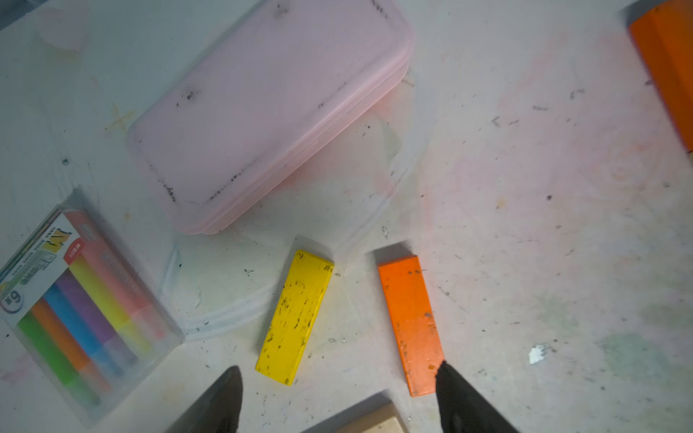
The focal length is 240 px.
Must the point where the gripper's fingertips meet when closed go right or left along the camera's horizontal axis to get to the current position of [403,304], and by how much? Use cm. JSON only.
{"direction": "right", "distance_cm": 4.4}

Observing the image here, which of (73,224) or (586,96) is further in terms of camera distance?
(73,224)

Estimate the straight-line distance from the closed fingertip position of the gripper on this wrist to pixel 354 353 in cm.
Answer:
9.8

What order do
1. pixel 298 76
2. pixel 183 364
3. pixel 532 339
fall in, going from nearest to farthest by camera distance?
pixel 298 76
pixel 532 339
pixel 183 364

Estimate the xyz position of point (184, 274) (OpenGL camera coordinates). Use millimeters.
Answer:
(-124, -33, -196)

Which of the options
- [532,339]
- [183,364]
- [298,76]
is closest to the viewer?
[298,76]

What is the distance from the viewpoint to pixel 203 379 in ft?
0.644

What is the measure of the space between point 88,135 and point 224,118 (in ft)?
0.465

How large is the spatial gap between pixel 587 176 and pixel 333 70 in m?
0.187

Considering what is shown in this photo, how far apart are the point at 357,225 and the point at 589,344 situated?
0.593 ft

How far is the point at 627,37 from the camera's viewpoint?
0.543 ft

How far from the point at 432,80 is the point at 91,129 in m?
0.275

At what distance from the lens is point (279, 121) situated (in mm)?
154

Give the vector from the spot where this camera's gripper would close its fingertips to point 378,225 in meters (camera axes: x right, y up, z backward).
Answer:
(0.029, 0.054, -0.086)

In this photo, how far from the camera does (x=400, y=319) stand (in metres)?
0.168

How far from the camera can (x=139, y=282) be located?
0.200 m

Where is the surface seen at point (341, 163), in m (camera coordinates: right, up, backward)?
(0.002, 0.047, -0.183)

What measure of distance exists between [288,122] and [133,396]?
0.244m

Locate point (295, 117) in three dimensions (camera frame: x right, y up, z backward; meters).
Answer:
(-0.028, 0.067, -0.153)

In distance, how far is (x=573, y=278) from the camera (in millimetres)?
171

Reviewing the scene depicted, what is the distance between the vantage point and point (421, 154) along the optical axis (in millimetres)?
178

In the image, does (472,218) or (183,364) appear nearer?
(472,218)

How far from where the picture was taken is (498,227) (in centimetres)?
17.4

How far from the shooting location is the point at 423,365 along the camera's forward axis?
0.168 m

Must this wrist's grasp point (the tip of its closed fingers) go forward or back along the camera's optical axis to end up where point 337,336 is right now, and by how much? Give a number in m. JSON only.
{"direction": "forward", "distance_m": 0.091}

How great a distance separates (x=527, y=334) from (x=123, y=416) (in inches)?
12.87
